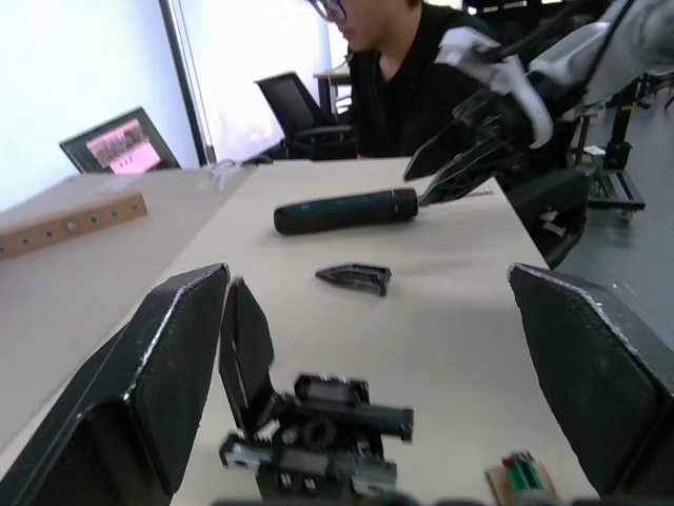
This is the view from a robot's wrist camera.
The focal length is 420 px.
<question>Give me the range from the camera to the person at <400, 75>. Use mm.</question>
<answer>863 millimeters</answer>
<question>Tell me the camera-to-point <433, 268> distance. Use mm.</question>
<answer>401 millimeters</answer>
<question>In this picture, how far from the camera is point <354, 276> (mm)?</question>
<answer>377 millimeters</answer>
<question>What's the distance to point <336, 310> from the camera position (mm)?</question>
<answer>360 millimeters</answer>
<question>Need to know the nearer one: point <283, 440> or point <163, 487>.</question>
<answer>point <163, 487></answer>
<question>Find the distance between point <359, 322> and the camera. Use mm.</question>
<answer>344 millimeters</answer>
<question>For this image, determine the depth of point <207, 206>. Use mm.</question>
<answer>606 millimeters</answer>
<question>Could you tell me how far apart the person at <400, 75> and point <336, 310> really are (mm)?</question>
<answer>668 millimeters</answer>
